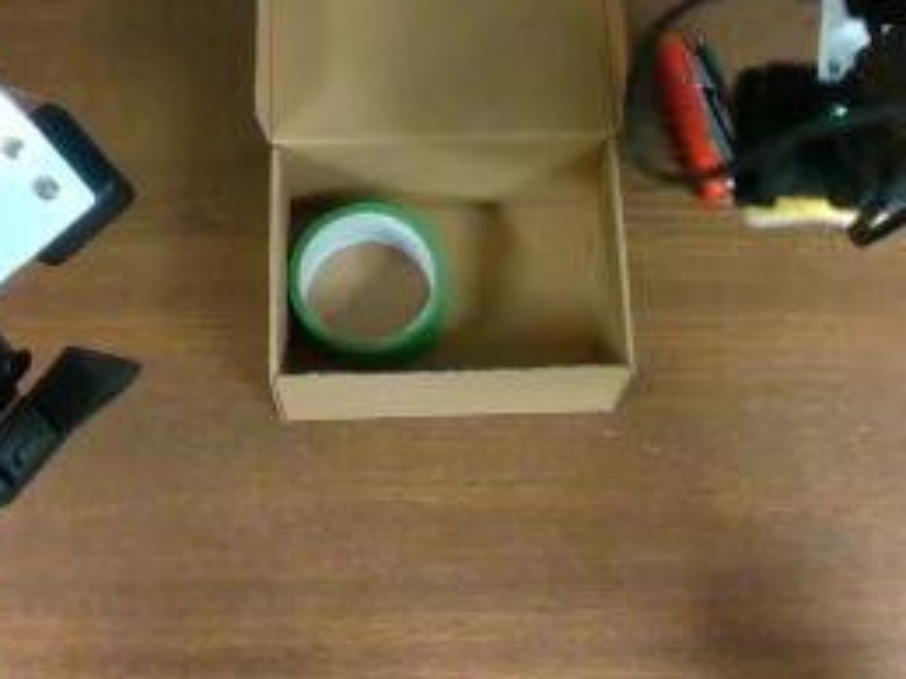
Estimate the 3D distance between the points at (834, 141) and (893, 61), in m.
0.129
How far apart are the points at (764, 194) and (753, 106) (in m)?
0.049
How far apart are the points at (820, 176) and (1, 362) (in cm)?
38.3
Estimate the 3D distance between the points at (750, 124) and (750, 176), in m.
0.025
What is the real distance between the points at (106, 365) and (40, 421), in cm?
3.7
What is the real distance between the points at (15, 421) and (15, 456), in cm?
1.2
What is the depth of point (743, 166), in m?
0.754
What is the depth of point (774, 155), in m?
0.729
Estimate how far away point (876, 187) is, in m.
0.708
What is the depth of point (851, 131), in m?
0.687
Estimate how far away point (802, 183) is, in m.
0.728
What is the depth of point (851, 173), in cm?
70.7
